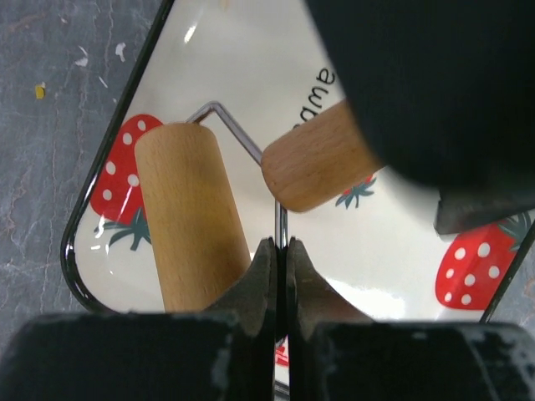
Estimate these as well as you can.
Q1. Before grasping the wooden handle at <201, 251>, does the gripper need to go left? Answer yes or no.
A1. Yes.

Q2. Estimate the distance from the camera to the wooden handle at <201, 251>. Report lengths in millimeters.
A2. 141 millimetres.

